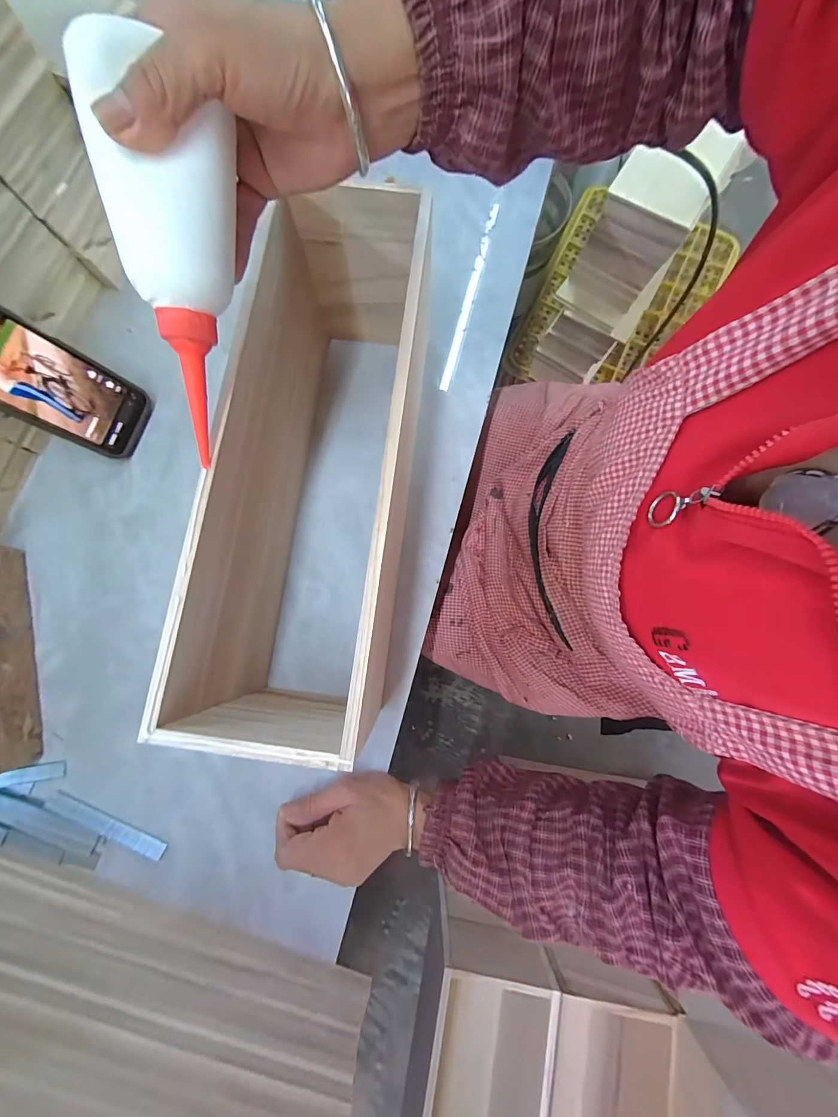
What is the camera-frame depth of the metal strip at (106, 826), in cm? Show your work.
Opposite edges: (47, 798), (163, 855)
Actual size parallel to the image plane: about 11.7 cm
Apparent size = sqrt((163 - 47)^2 + (855 - 798)^2) = 129 px
Focal length: about 380 px
Depth = focal length * actual size / apparent size = 380 * 11.7 / 129 = 34.5 cm
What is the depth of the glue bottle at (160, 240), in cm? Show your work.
Opposite edges: (75, 17), (209, 466)
Actual size parallel to the image plane: about 25.3 cm
Apparent size = sqrt((209 - 75)^2 + (466 - 17)^2) = 469 px
Depth = focal length * actual size / apparent size = 380 * 25.3 / 469 = 20.5 cm
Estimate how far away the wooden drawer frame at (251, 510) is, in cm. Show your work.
Opposite edges: (391, 185), (254, 758)
Actual size parallel to the image plane: about 49.8 cm
Apparent size = sqrt((391 - 254)^2 + (758 - 185)^2) = 589 px
Depth = focal length * actual size / apparent size = 380 * 49.8 / 589 = 32.1 cm
